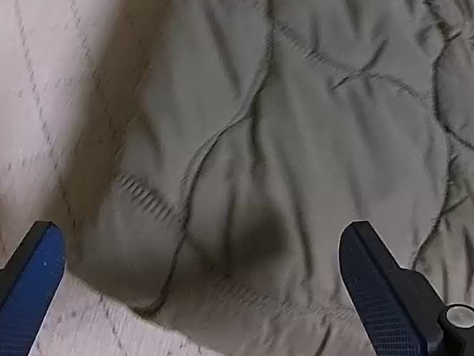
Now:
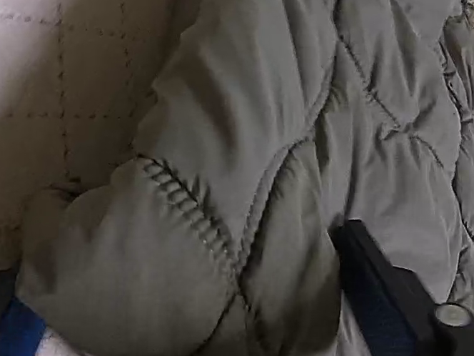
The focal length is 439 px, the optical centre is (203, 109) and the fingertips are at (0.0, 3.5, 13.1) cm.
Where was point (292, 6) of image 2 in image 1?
[216, 25]
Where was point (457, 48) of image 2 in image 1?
out of view
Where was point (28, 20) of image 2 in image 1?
[71, 82]
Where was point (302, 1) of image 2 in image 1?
[225, 17]
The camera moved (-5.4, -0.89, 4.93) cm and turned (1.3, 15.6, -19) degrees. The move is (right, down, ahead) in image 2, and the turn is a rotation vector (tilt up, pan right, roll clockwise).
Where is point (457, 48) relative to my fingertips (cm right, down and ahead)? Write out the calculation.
Same point in image 1: out of view, so can't triangulate
Estimated depth ≈ 25.9 cm
Right of the camera ≈ 17.1 cm
Down from the camera ≈ -4.1 cm
From the fingertips = (right, down, depth) − fingertips = (17.1, -4.1, 25.9) − (0.0, 3.5, 13.1) = (17.1, -7.6, 12.8) cm
Between the fingers? no
